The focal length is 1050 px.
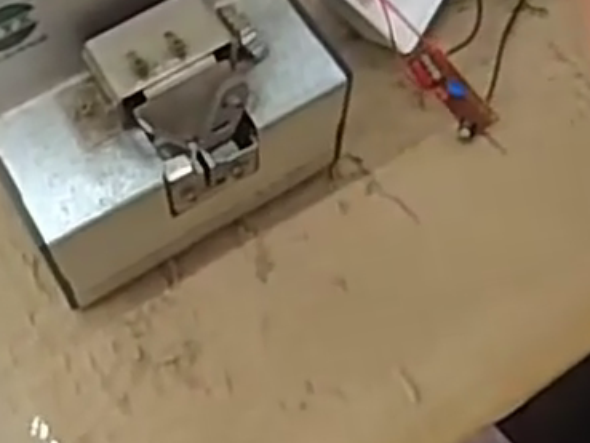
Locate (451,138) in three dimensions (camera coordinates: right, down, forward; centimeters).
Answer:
(6.7, -3.6, 45.0)

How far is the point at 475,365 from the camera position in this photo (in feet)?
1.355

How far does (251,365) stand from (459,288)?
8.7 cm

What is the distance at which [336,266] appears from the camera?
0.430 metres

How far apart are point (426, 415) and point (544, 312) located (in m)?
0.060

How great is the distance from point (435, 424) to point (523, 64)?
16.2 cm

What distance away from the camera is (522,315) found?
41.3cm

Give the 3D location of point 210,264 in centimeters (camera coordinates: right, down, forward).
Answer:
(-3.4, 1.7, 42.7)

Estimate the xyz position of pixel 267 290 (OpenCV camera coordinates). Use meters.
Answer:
(-0.011, 0.027, 0.425)

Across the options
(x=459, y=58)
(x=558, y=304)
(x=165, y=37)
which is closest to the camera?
(x=165, y=37)

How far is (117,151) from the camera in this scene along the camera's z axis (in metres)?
0.361

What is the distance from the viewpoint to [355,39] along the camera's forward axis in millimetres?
464

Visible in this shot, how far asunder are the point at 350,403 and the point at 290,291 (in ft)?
0.163

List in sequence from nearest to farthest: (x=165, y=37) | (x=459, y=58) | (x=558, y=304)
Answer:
(x=165, y=37) → (x=558, y=304) → (x=459, y=58)

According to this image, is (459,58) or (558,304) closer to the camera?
(558,304)

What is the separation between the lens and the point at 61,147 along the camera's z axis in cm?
35.9

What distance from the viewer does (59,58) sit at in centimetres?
35.9

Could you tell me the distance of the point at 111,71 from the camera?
1.143 feet

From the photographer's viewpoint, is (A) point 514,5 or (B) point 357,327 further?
(A) point 514,5

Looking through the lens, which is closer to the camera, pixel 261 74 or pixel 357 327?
pixel 261 74

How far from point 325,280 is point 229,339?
45 millimetres

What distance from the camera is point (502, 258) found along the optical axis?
1.374 feet
